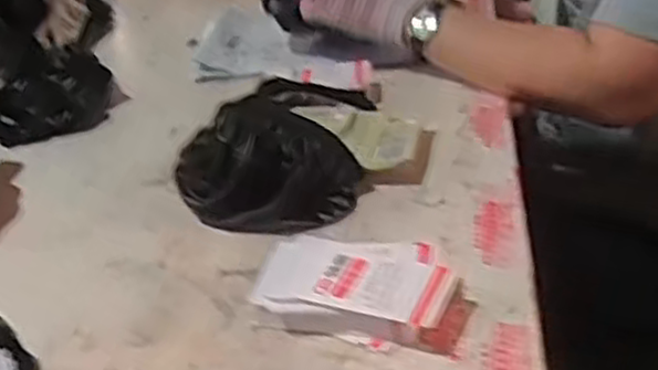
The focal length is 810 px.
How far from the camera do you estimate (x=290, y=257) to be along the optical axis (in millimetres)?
534

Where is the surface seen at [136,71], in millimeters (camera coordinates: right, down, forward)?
(-224, -132, 942)

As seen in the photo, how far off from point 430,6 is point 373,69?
9.3cm

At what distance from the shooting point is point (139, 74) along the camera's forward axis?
93.2cm

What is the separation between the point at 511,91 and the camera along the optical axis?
30.34 inches

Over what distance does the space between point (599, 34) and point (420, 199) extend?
232 mm

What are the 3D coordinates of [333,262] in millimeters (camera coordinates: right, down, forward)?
(3, 50, 522)

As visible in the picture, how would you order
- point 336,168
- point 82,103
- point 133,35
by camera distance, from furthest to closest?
point 133,35 > point 82,103 > point 336,168

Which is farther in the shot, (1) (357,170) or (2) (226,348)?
(1) (357,170)

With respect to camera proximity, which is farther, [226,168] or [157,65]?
[157,65]

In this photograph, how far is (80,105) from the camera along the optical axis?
2.665 feet

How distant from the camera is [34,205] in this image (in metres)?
0.695

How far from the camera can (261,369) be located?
485mm

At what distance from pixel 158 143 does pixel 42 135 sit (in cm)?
12.3

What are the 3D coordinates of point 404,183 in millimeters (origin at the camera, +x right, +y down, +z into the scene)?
(60, -1, 657)

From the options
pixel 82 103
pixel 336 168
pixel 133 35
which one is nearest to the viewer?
pixel 336 168

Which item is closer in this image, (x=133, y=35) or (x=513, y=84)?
(x=513, y=84)

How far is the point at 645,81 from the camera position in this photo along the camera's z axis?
2.391ft

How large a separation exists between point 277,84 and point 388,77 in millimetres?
142

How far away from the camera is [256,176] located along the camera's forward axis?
2.026 ft

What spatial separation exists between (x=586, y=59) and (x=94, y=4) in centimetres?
66.4

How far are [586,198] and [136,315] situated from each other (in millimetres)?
581

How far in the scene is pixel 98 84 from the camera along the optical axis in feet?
2.785
